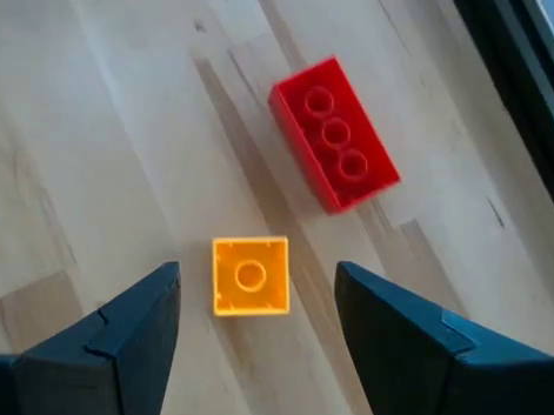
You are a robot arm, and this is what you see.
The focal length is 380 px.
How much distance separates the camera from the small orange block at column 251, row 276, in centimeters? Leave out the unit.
16.3
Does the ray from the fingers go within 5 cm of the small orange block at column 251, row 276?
yep
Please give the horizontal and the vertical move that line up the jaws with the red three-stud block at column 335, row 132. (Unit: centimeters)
right by 3.8; up by 3.0
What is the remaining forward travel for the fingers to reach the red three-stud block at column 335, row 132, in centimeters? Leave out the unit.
7.7
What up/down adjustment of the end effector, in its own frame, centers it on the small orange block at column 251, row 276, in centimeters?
down by 2.7
